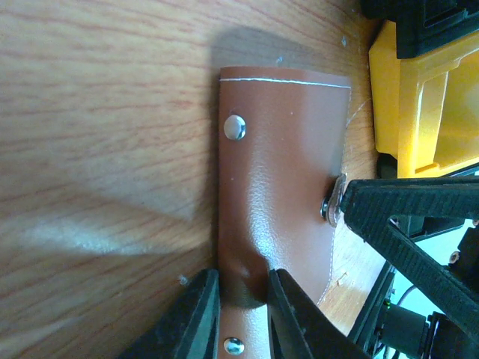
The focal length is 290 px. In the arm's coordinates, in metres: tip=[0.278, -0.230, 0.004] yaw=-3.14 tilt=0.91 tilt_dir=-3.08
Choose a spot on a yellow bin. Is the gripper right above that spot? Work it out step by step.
Yellow bin: at (426, 93)
Where the gripper would land: (241, 287)
Offset right in the picture ≈ 0.134 m
Offset up in the picture ≈ 0.052 m
Picture right, in the arm's axes = (cos(yaw), sin(yaw)) = (cos(-3.14), sin(-3.14)) = (-1.000, -0.002)
Picture up, in the arm's axes = (-sin(yaw), cos(yaw)) = (0.002, -1.000)
Move = offset right × picture right + offset up × picture up = 0.134 × (-1.000, -0.002) + 0.052 × (0.002, -1.000) = (-0.134, -0.052) m
New position = tip + move = (0.278, -0.230) + (-0.134, -0.052) = (0.144, -0.282) m
Distance to move = √((-0.134)² + (-0.052)²) = 0.144 m
Lined up (within 0.02 m)? 0.144 ≥ 0.02, so no
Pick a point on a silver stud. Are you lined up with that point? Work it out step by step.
Silver stud: at (235, 125)
Where the gripper would land: (241, 287)
Offset right in the picture ≈ -0.001 m
Offset up in the picture ≈ 0.053 m
Picture right, in the arm's axes = (cos(yaw), sin(yaw)) = (cos(-3.14), sin(-3.14)) = (-1.000, -0.002)
Picture up, in the arm's axes = (-sin(yaw), cos(yaw)) = (0.002, -1.000)
Move = offset right × picture right + offset up × picture up = -0.001 × (-1.000, -0.002) + 0.053 × (0.002, -1.000) = (0.001, -0.053) m
New position = tip + move = (0.278, -0.230) + (0.001, -0.053) = (0.279, -0.283) m
Distance to move = √(0.001² + (-0.053)²) = 0.053 m
Lined up (within 0.02 m)? 0.053 ≥ 0.02, so no
